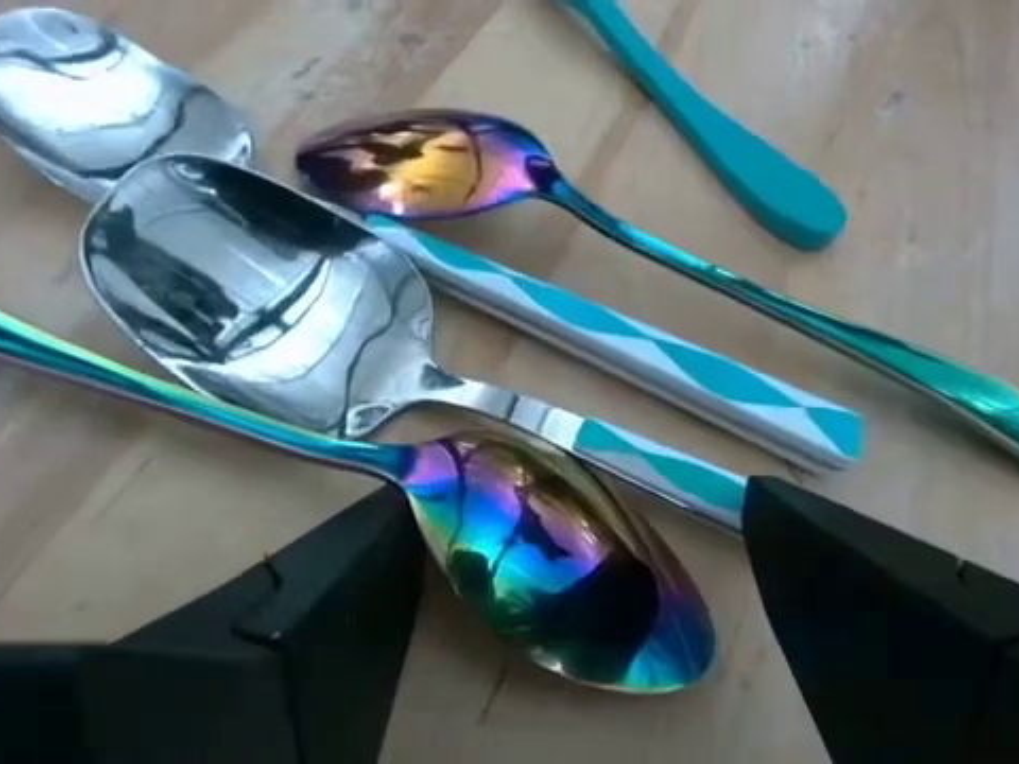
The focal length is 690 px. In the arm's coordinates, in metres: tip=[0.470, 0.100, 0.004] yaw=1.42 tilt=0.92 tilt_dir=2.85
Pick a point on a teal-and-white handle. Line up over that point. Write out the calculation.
Teal-and-white handle: at (684, 383)
Where the gripper would land: (583, 500)
Gap right in the image ≈ 0.016 m
Gap up in the image ≈ 0.018 m
Image right, in the arm's axes = (cos(yaw), sin(yaw)) = (cos(1.42), sin(1.42)) = (0.150, 0.989)
Image up, in the arm's axes = (-sin(yaw), cos(yaw)) = (-0.989, 0.150)
Move = gap right × image right + gap up × image up = 0.016 × (0.150, 0.989) + 0.018 × (-0.989, 0.150) = (-0.015, 0.019) m
New position = tip + move = (0.470, 0.100) + (-0.015, 0.019) = (0.455, 0.119) m
Length of the move = √((-0.015)² + 0.019²) = 0.024 m
Lined up before the move (within 0.02 m)? 0.024 ≥ 0.02, so no
